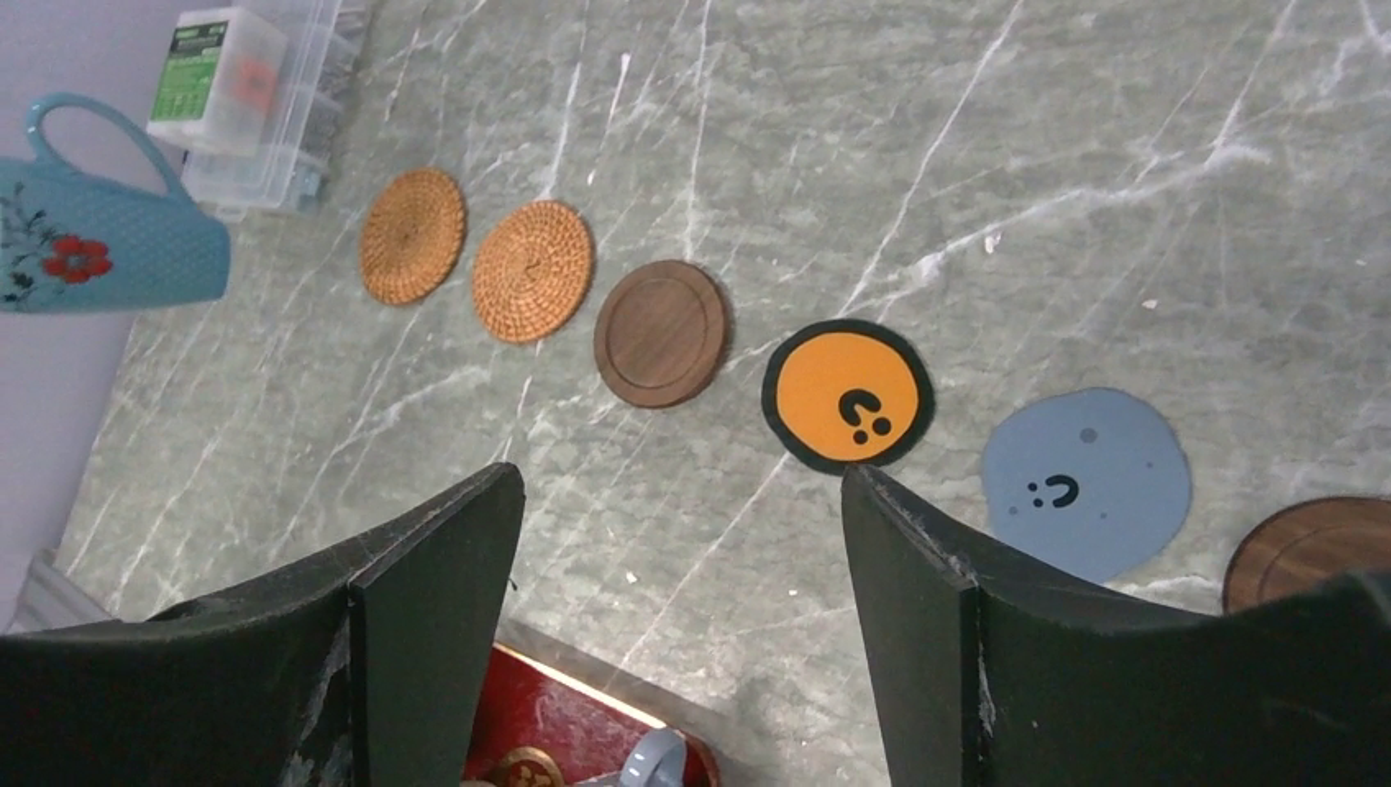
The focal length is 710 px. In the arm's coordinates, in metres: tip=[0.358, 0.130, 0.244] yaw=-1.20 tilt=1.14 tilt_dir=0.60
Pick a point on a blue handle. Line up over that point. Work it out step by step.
Blue handle: at (41, 143)
Where the gripper would land: (904, 521)
Offset right in the picture ~ -0.395 m
Offset up in the picture ~ 0.194 m
Picture right, in the arm's axes = (cos(yaw), sin(yaw)) = (cos(-1.20), sin(-1.20)) = (0.362, -0.932)
Picture up, in the arm's axes = (-sin(yaw), cos(yaw)) = (0.932, 0.362)
Move = offset right * picture right + offset up * picture up = -0.395 * (0.362, -0.932) + 0.194 * (0.932, 0.362) = (0.038, 0.438) m
New position = tip + move = (0.358, 0.130) + (0.038, 0.438) = (0.396, 0.568) m
Distance to move = sqrt(0.038**2 + 0.438**2) = 0.440 m
Already lined up (within 0.02 m)? 0.440 >= 0.02, so no
